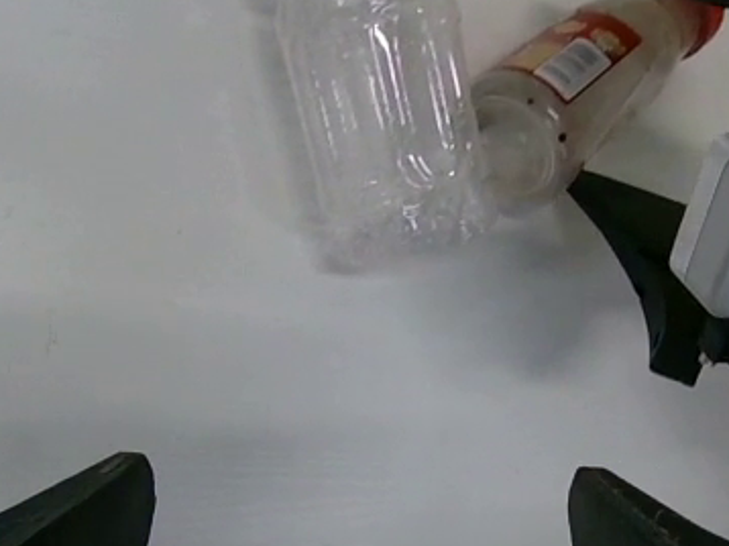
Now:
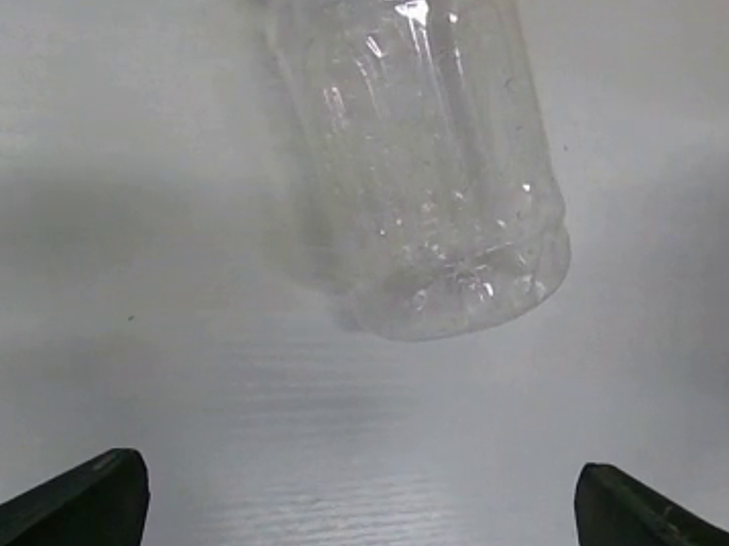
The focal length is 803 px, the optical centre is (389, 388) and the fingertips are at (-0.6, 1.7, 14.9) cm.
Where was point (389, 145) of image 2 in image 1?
[358, 117]
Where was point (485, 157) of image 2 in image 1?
[423, 132]
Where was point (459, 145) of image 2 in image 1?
[405, 123]
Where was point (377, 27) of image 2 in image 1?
[353, 29]
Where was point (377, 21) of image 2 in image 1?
[353, 24]
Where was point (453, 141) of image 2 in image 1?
[400, 120]
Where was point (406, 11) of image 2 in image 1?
[373, 18]
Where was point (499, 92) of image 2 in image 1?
[436, 84]
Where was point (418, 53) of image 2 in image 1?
[381, 52]
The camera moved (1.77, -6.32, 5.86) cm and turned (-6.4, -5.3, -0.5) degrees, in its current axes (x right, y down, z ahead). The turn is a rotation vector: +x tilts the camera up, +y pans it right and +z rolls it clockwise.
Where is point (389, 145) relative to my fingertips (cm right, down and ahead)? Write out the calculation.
Same point in image 1: (358, 117)
Lens distortion: small
Corrected for the turn = (358, 117) rotated by (6.4, 5.3, 0.5) degrees = (436, 12)
Disparity in y = 12 - 145 = -133 px
Pixels from centre = 12 - 388 = -376 px
Depth = (focal length * move down - pixels from centre * move ahead) / disparity = (803 * (-6.32) - (-376) * 5.86) / (-133) = (-5074.96 - (-2203.36)) / (-133) = -2871.6 / (-133) = 21.6 cm
Right of the camera = (x - centre x) * depth / focal length = (389 - 389) * 21.6 / 803 = 0.0 cm
Down from the camera = (y - centre y) * depth / focal length = (145 - 388) * 21.6 / 803 = -6.5 cm
Offset = (right, down, depth) - fingertips = (0.0, -6.5, 21.6) - (-0.6, 1.7, 14.9) = (0.6, -8.2, 6.7) cm
Between the fingers? no
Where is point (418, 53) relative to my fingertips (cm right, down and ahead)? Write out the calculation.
Same point in image 1: (381, 52)
Lens distortion: small
Corrected for the turn = (381, 52) rotated by (6.4, 5.3, 0.5) degrees = (461, -60)
Disparity in y = -60 - 53 = -113 px
Pixels from centre = -60 - 388 = -448 px
Depth = (focal length * move down - pixels from centre * move ahead) / disparity = (803 * (-6.32) - (-448) * 5.86) / (-113) = (-5074.96 - (-2625.28)) / (-113) = -2449.68 / (-113) = 21.7 cm
Right of the camera = (x - centre x) * depth / focal length = (418 - 389) * 21.7 / 803 = 0.8 cm
Down from the camera = (y - centre y) * depth / focal length = (53 - 388) * 21.7 / 803 = -9.1 cm
Offset = (right, down, depth) - fingertips = (0.8, -9.1, 21.7) - (-0.6, 1.7, 14.9) = (1.4, -10.8, 6.8) cm
Between the fingers? no
